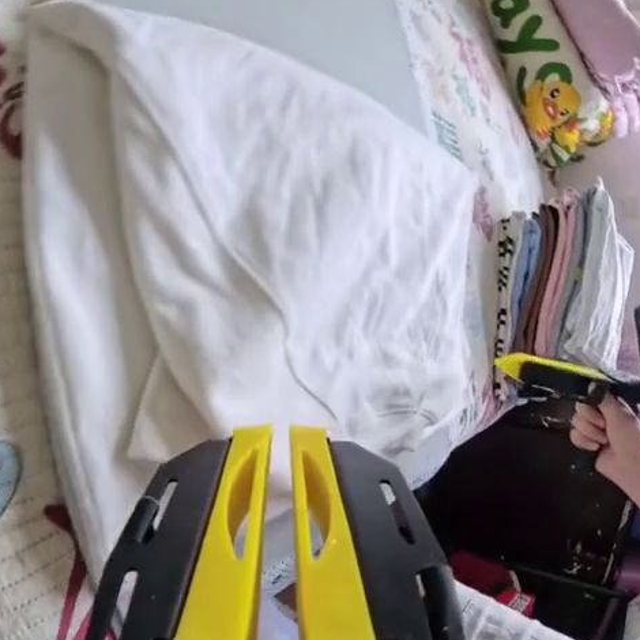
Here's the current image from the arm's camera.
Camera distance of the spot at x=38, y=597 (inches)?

4.8in

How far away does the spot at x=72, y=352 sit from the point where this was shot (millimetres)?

151mm

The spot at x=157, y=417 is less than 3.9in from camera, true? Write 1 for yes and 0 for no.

0

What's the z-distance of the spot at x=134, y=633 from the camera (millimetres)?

46mm

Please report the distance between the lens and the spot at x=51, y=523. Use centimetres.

14.2cm

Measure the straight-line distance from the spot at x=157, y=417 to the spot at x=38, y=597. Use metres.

0.117m

